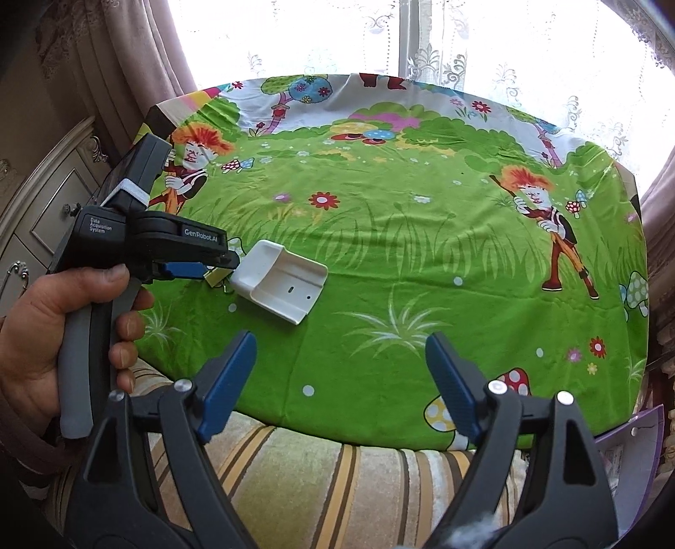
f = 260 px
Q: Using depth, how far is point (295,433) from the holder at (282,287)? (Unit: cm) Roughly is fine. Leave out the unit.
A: 14
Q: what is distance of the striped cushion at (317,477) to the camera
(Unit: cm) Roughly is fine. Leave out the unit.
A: 12
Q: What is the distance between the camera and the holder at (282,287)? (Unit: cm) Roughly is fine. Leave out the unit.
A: 25
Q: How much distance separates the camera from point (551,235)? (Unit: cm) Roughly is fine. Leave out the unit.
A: 28
